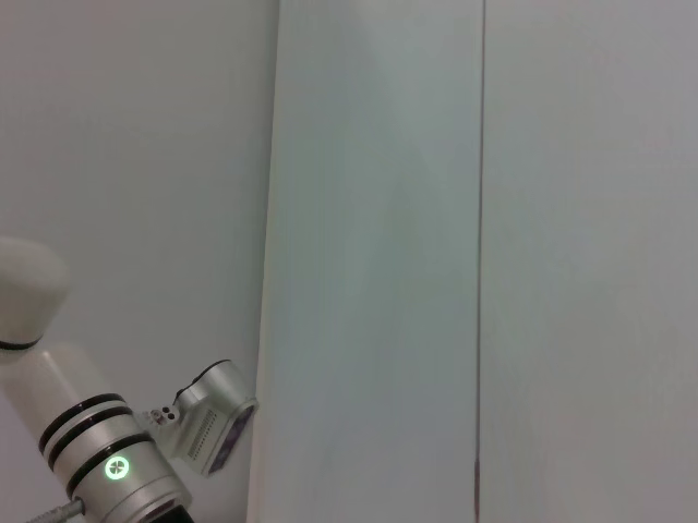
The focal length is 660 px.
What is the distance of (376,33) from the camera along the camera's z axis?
2.590 ft

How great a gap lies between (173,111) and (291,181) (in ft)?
0.630

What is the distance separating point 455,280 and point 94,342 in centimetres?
48.2

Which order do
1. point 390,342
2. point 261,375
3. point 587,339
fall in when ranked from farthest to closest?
point 261,375, point 390,342, point 587,339

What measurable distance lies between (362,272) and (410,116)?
7.54 inches

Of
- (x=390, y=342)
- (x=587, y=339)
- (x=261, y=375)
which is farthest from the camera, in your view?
(x=261, y=375)

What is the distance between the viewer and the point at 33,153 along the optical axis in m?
0.824

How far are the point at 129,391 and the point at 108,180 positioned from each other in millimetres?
280

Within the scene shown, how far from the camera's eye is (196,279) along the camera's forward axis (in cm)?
94.3

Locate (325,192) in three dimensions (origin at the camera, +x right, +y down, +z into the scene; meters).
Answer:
(-0.040, -0.094, 0.869)

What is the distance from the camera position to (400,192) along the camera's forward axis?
740mm

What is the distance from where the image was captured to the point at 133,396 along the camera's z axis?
0.878 metres

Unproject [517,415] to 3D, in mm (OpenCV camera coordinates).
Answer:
(143, 135, 587)

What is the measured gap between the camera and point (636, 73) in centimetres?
51.5

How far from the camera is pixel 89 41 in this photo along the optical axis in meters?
0.870

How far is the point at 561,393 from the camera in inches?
21.72

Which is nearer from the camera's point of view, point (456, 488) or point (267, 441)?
point (456, 488)

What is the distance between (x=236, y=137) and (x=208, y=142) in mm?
46

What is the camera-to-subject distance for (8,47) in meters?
0.811

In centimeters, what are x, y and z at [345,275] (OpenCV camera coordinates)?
(-1.3, 1.5, 82.1)

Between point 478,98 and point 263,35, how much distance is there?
0.481m

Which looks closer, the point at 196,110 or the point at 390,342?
the point at 390,342
